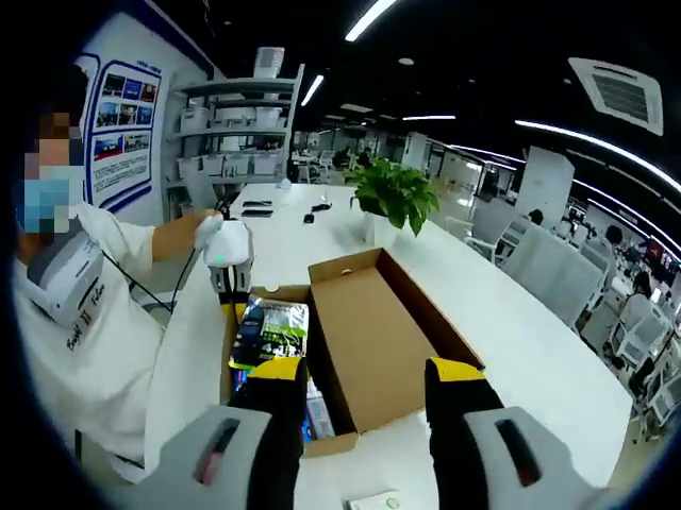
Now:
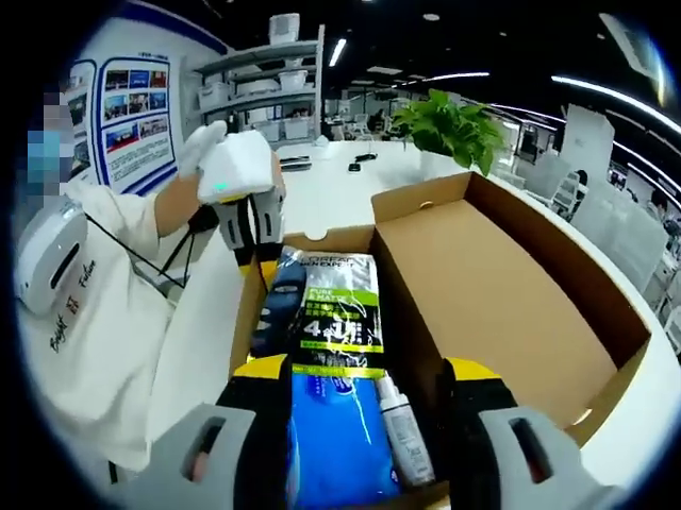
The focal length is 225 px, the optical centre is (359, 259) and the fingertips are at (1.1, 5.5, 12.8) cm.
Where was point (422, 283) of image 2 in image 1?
[335, 327]
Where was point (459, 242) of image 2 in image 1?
[361, 301]
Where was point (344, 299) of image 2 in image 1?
[286, 332]
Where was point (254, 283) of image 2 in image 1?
[231, 317]
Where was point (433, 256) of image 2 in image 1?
[342, 310]
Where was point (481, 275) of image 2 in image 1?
[369, 324]
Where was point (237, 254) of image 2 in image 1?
[220, 296]
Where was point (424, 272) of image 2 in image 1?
[333, 320]
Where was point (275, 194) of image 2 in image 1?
[248, 262]
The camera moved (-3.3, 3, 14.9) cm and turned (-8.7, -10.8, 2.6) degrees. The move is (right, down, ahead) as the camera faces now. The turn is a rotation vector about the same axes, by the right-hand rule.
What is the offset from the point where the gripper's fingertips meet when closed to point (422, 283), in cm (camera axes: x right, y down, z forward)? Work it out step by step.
In image 1: (335, 327)
Lens distortion: too large to triangulate
Estimated depth ≈ 19.8 cm
Right of the camera ≈ 5.8 cm
Down from the camera ≈ 2.2 cm
Offset = (right, down, depth) − fingertips = (5.8, 2.2, 19.8) − (1.1, 5.5, 12.8) = (4.7, -3.3, 7.0) cm
Between the fingers? no
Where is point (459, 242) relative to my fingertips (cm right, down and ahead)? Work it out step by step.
In image 1: (361, 301)
Lens distortion: too large to triangulate
Estimated depth ≈ 22.6 cm
Right of the camera ≈ 10.8 cm
Down from the camera ≈ -1.8 cm
Offset = (right, down, depth) − fingertips = (10.8, -1.8, 22.6) − (1.1, 5.5, 12.8) = (9.7, -7.3, 9.8) cm
Between the fingers? no
